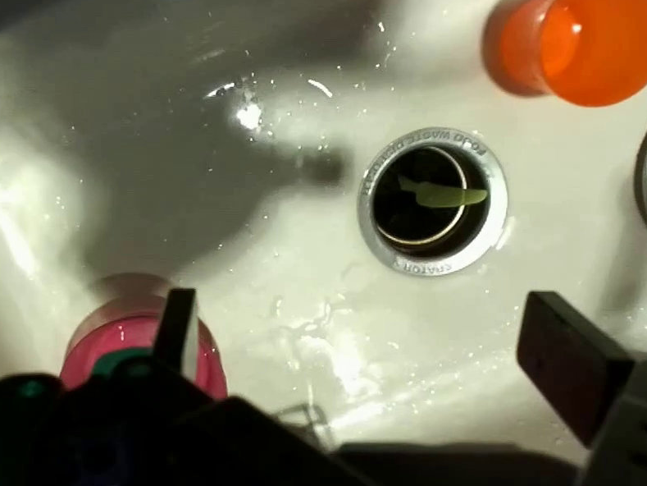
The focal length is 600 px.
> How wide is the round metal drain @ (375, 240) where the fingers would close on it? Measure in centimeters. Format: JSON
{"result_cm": 11.2}
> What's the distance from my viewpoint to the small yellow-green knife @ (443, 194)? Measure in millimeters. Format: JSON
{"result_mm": 456}
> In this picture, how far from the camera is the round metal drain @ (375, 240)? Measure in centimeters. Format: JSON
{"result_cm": 46.1}
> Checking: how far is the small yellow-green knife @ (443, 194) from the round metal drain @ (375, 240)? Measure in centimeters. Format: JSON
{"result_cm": 6.1}
